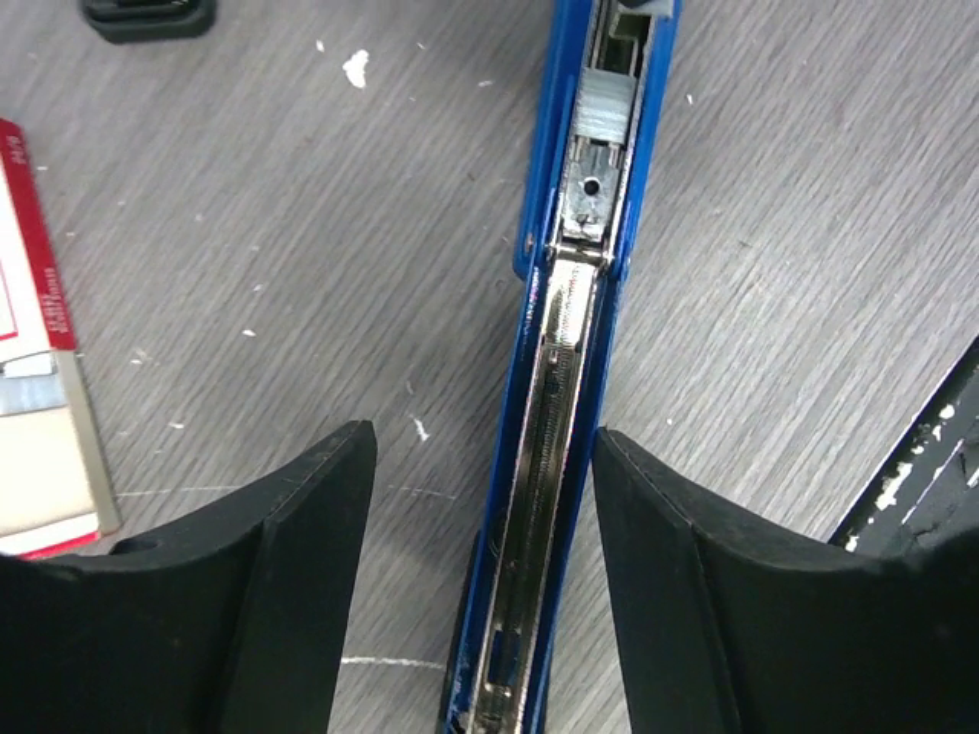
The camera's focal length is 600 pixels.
Advance the TCP 4 inches along its approach direction: would it remain short of the blue stapler at <609, 52>?
No.

does the tool need to go right to center on the blue stapler at <609, 52>
Yes.

